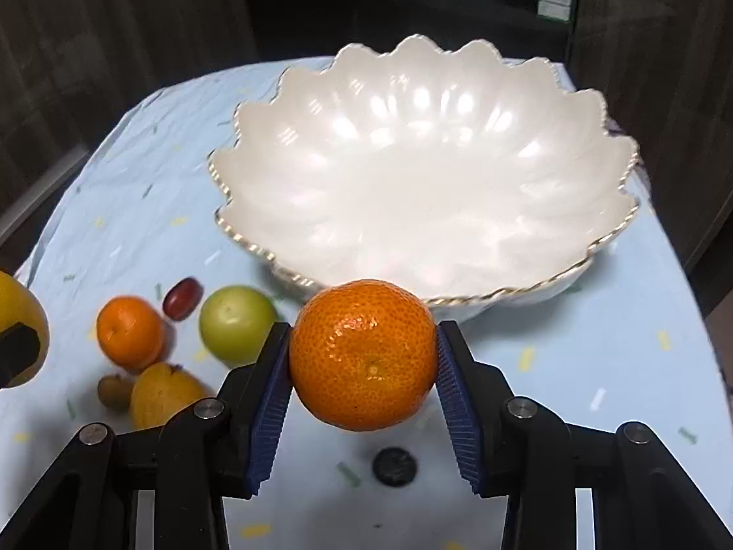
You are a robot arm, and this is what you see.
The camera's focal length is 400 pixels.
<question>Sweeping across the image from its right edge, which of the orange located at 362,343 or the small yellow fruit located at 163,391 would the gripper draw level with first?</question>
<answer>the orange</answer>
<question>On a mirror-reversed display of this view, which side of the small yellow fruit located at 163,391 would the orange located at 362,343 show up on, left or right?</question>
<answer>left</answer>
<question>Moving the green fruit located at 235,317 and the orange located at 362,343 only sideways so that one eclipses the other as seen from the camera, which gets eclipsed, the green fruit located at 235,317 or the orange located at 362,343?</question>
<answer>the green fruit</answer>
